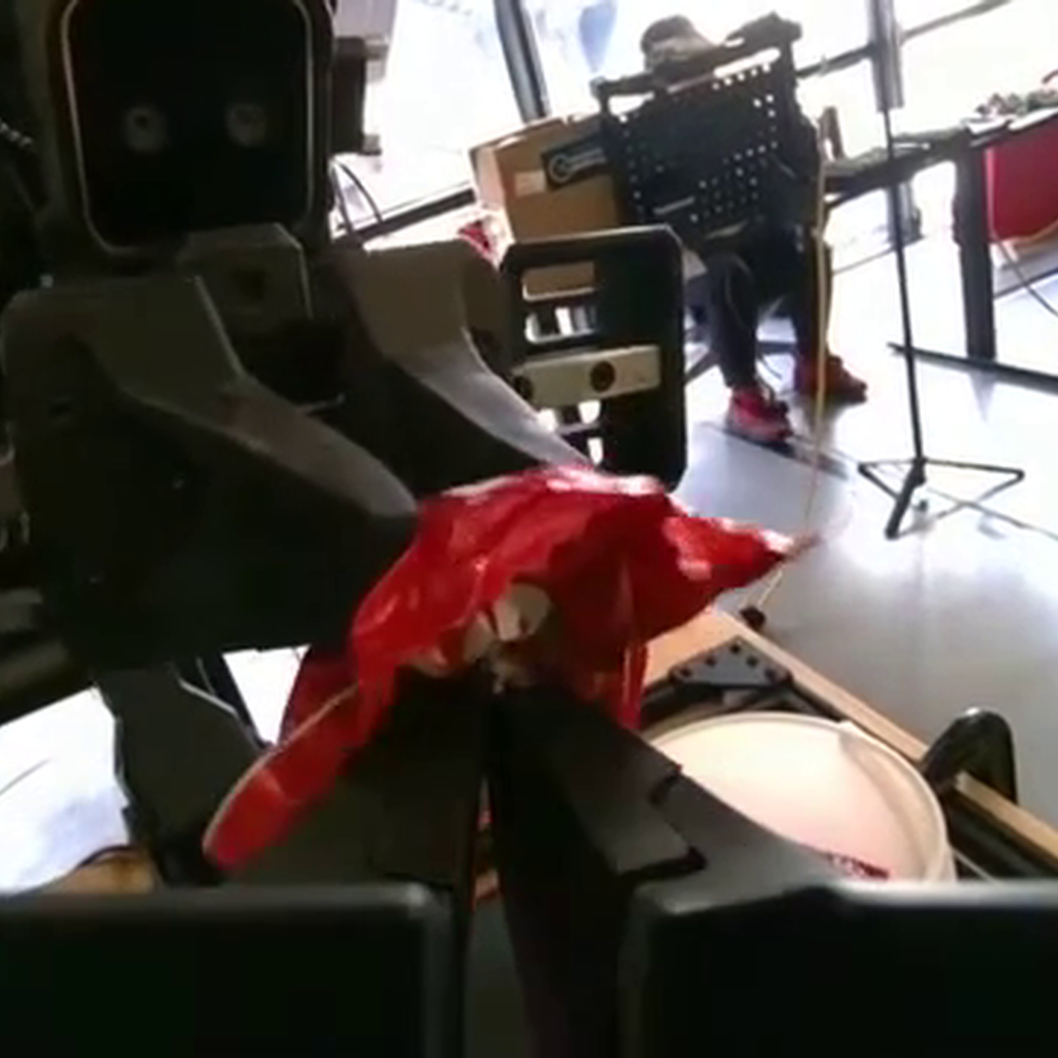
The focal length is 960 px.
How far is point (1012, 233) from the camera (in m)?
3.522
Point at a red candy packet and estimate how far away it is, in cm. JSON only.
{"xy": [568, 539], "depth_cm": 9.0}
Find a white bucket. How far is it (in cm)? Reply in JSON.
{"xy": [803, 774], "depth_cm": 45.1}
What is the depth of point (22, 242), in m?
0.212
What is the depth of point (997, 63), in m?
3.569
